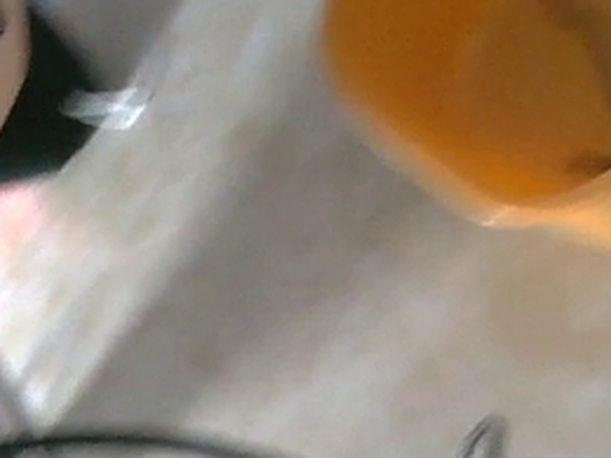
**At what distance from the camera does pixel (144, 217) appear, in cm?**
It's 49.5 cm away.

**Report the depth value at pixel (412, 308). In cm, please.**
It's about 34.2 cm away.

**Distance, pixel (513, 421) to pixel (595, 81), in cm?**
Around 11.7 cm.

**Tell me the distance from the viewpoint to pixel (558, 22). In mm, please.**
It's about 333 mm away.

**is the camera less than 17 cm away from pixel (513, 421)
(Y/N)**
N

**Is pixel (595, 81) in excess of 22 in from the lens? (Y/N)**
N

